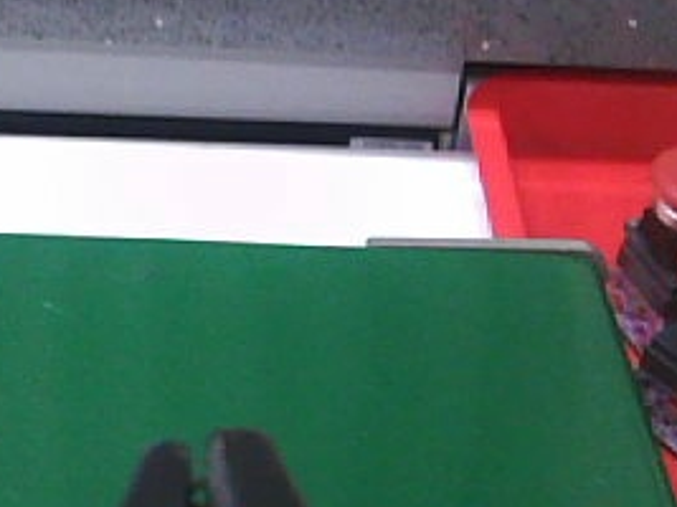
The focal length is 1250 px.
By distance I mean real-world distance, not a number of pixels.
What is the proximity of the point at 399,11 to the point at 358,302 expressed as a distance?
0.163 m

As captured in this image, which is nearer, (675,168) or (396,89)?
(675,168)

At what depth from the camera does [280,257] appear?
15.73 inches

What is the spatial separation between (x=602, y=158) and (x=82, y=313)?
0.905 ft

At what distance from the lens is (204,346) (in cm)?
36.9

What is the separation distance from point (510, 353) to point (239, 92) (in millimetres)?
216

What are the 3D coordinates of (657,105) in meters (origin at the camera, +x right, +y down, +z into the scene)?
(0.134, -0.063, 0.545)

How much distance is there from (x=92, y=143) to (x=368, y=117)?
12.4 cm

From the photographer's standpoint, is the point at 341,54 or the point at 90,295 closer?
the point at 90,295

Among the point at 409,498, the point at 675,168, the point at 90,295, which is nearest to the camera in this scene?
the point at 409,498

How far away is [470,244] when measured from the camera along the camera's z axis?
41.3 centimetres

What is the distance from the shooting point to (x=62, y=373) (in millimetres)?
354

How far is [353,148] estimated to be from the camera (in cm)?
56.3

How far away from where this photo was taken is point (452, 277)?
1.316ft

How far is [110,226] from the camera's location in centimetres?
50.8

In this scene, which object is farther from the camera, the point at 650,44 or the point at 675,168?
the point at 650,44

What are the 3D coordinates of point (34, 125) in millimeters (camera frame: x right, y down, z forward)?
(-138, -58, 557)

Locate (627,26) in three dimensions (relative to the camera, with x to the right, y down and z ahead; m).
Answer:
(0.114, -0.091, 0.512)

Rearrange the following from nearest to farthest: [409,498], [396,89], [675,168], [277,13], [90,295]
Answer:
[409,498] → [90,295] → [675,168] → [277,13] → [396,89]

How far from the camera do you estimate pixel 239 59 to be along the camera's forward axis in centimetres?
51.6

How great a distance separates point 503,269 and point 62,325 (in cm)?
14.0

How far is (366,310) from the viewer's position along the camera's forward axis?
0.386 metres

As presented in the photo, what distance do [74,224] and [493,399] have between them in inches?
8.46
